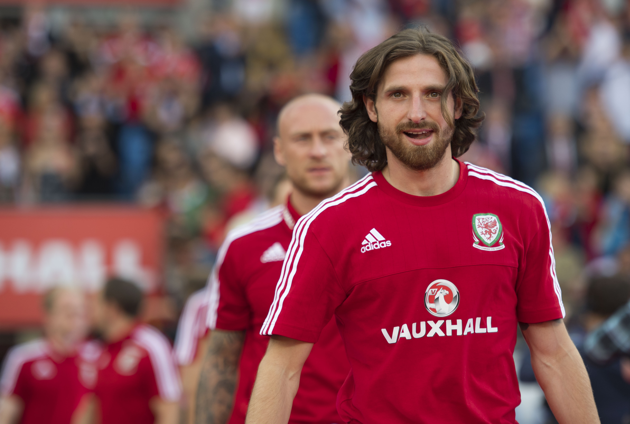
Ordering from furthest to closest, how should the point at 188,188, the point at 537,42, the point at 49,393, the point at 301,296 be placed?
the point at 537,42
the point at 188,188
the point at 49,393
the point at 301,296

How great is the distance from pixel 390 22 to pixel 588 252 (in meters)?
11.4

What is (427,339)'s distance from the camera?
6.02 meters

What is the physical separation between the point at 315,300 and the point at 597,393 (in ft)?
14.7

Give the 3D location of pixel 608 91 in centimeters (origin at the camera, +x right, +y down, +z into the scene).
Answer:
(499, -206, 2755)

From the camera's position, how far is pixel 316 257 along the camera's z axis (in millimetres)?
6195

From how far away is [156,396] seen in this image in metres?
13.5

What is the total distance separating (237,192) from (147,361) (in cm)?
1098

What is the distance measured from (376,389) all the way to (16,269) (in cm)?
1373

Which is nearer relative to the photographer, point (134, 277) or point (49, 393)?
point (49, 393)

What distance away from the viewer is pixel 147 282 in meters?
19.4

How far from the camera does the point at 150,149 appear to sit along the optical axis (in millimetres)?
28828

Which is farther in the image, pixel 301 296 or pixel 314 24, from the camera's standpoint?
pixel 314 24

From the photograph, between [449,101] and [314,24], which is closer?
[449,101]

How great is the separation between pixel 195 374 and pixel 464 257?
19.7 ft

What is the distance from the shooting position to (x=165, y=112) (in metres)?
29.8

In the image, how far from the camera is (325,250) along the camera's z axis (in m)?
6.20

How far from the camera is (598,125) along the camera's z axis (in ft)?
85.0

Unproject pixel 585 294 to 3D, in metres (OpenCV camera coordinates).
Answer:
(2.09, 0.64, 12.57)

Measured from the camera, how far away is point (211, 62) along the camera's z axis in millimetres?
31469

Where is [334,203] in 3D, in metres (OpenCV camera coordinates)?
(0.08, -0.03, 6.36)

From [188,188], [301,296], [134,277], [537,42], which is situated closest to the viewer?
[301,296]

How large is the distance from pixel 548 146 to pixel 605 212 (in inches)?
193
